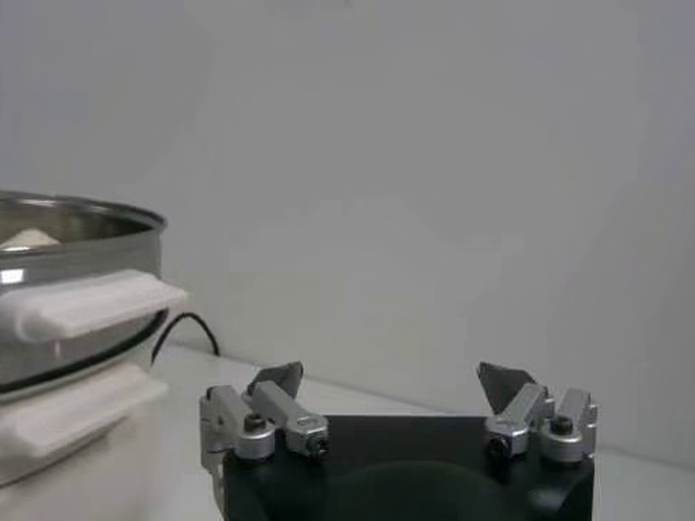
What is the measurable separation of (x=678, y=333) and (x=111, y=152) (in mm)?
748

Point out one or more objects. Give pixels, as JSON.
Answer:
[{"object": "cable", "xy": [190, 315]}]

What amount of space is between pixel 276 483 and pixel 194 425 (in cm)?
39.6

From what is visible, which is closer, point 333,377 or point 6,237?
point 6,237

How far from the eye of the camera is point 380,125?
0.532 m

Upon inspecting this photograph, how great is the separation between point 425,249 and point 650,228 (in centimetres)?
22.9

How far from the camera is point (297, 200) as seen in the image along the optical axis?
58.5cm

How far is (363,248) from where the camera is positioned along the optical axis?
1.832 ft

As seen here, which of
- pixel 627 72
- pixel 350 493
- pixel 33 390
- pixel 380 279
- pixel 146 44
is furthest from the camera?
pixel 146 44

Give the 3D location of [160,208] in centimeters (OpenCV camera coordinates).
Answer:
(-26.2, -7.3, 66.4)

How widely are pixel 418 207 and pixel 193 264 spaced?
32.8 centimetres

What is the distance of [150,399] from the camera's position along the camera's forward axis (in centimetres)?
28.4

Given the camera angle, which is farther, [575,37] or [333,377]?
[333,377]

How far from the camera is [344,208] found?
22.13 inches

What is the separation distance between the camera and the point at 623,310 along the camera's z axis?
462mm

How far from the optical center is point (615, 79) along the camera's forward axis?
0.436 meters

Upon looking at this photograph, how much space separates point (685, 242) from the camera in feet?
1.419

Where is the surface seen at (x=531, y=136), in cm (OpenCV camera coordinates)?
(19.1, -12.8, 47.0)
